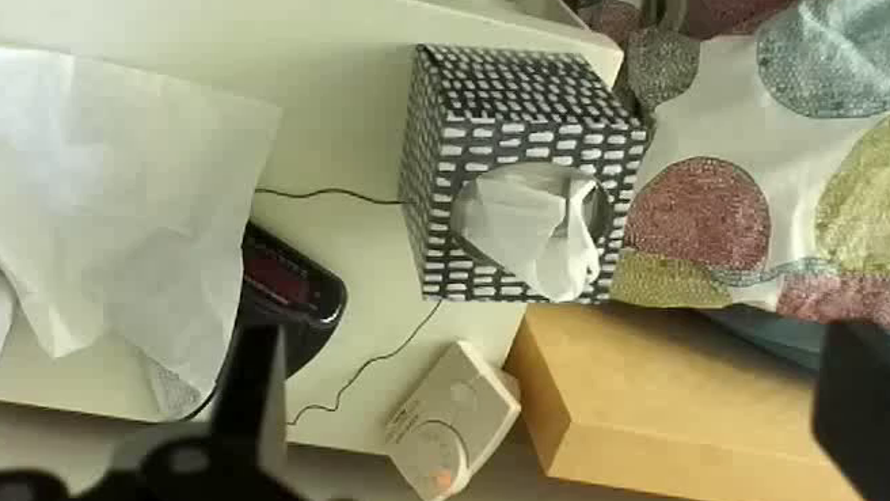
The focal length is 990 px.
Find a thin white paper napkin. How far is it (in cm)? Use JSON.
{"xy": [105, 193], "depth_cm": 65.1}
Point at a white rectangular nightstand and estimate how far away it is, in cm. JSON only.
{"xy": [330, 112], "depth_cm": 64.9}
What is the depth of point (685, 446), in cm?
69.1
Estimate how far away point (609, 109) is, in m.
0.546
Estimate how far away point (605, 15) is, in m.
0.872
